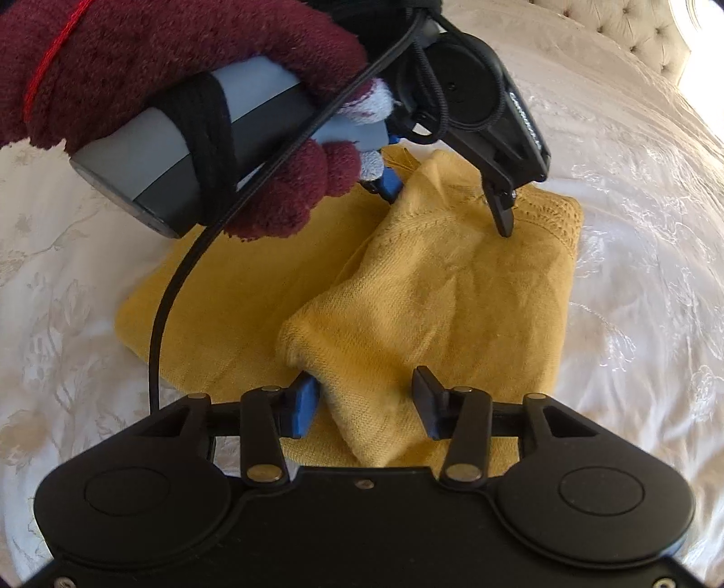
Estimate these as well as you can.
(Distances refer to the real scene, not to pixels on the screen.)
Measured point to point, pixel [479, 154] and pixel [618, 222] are 199 mm apart.
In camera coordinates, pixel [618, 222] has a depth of 241 mm.
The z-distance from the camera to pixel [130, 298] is 179 mm.
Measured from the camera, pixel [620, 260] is 226 mm away.
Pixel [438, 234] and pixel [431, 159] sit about 72 mm from each other.
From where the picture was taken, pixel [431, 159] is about 237 mm away.
